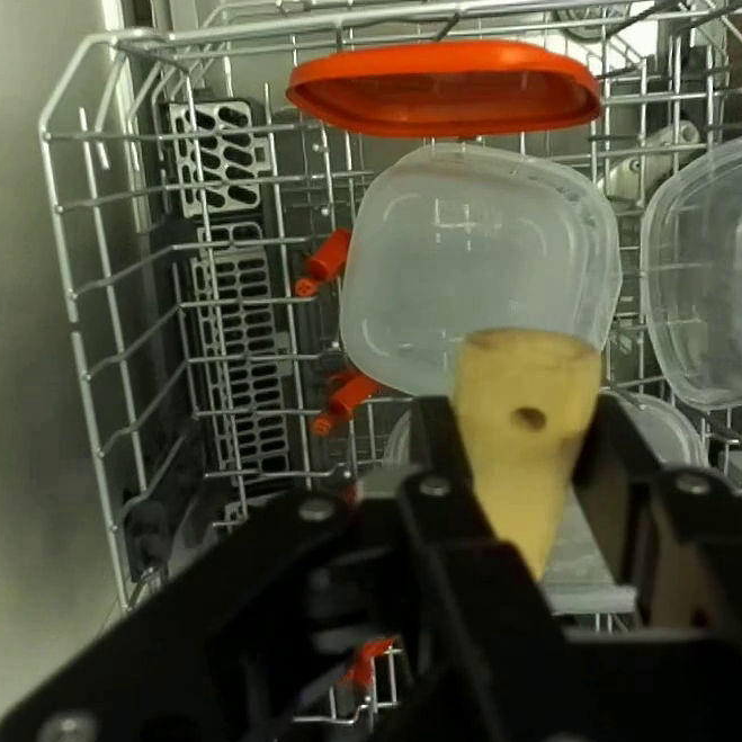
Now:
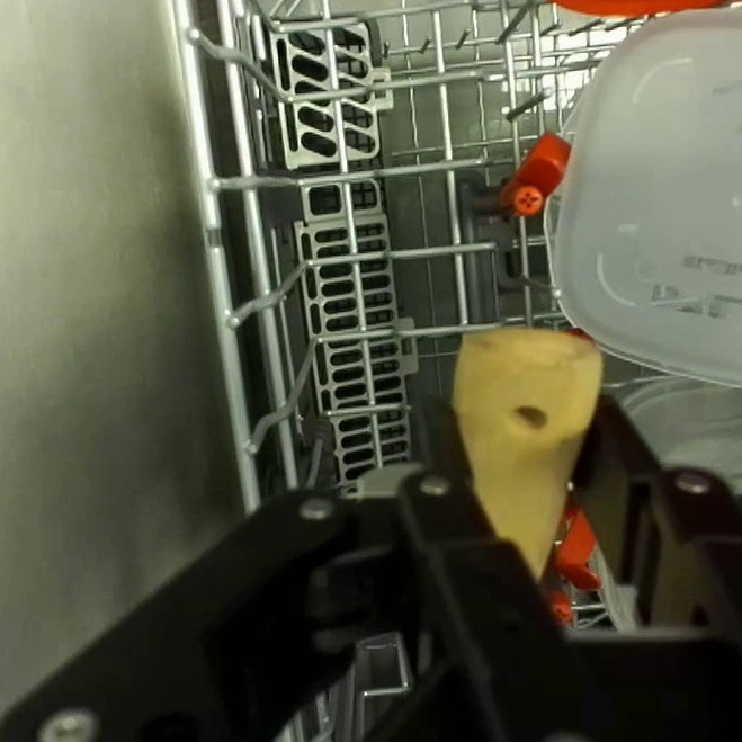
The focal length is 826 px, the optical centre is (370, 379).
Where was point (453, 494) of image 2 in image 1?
on the gripper
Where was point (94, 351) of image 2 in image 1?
[25, 361]
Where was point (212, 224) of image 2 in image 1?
[75, 317]
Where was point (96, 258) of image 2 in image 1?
[28, 289]
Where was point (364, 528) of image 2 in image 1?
on the gripper
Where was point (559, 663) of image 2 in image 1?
on the gripper
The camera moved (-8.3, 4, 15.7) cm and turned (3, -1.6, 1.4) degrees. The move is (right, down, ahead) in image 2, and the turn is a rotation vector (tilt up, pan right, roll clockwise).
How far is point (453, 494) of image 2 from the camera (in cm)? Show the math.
Match in image 1: it moves with the camera, so can't triangulate
Depth by eye ≈ 12.5 cm
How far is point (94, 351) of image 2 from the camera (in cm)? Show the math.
Match in image 1: (25, 361)
Lens distortion: small
Without the rotation = (25, 361) rotated by (-3, 1.6, -1.4) degrees = (52, 412)
Shift in y = 412 - 351 = 61 px
Pixels from centre = 412 - 379 = 33 px
Depth = (focal length · move down - pixels from centre · move ahead) / shift = (826 · 4 - 33 · 15.7) / 61 = (3304 - 518.1) / 61 = 2785.9 / 61 = 45.7 cm
